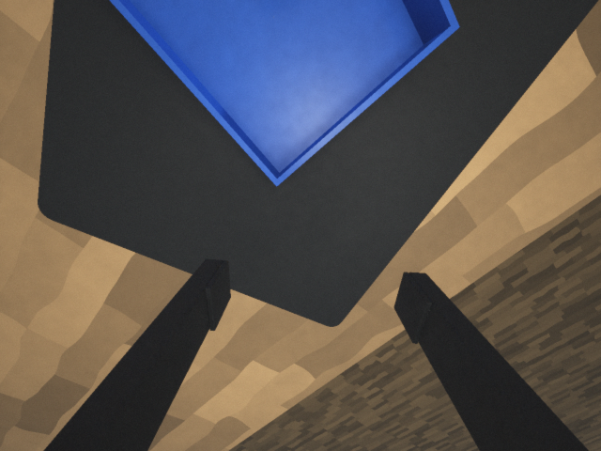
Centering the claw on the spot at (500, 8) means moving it 0.132 metres to the right and 0.159 metres up.
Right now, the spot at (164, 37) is 0.196 metres from the gripper tips.
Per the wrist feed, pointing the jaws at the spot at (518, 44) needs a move up.
